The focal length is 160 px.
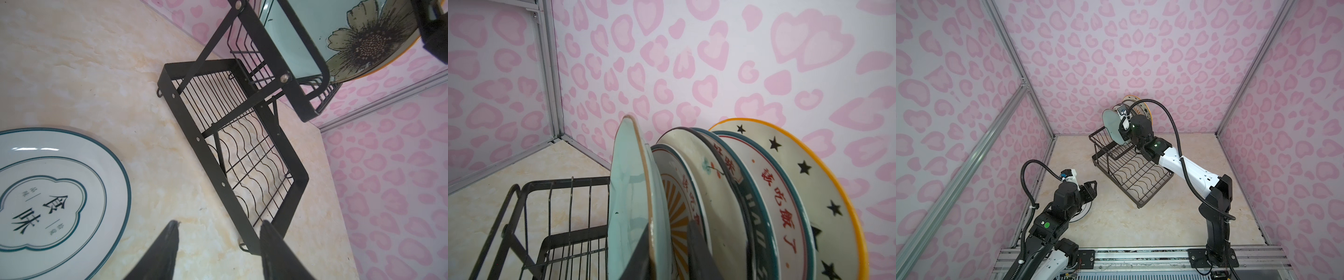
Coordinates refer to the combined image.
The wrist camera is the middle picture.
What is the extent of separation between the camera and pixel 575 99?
53.4 centimetres

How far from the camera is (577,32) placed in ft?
1.386

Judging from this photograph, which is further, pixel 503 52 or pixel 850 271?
pixel 503 52

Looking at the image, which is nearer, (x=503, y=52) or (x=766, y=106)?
(x=766, y=106)

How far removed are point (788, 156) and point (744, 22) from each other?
0.844 ft

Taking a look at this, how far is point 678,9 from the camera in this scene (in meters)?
0.316

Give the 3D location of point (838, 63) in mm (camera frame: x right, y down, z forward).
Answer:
(278, -121, 258)

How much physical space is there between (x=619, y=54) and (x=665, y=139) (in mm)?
322

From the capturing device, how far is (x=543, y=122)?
575 millimetres

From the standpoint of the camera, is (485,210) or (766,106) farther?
(485,210)

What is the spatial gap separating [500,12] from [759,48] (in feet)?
1.907

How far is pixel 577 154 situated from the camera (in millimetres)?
568

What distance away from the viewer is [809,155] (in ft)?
0.413

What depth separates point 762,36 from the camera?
0.927 feet

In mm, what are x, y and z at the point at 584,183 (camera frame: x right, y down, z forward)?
(-130, 61, 237)

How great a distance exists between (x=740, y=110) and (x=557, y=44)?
21.60 inches

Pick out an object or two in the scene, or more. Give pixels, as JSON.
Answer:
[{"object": "pale blue-green plate", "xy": [632, 193]}]

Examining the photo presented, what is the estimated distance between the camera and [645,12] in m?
0.341
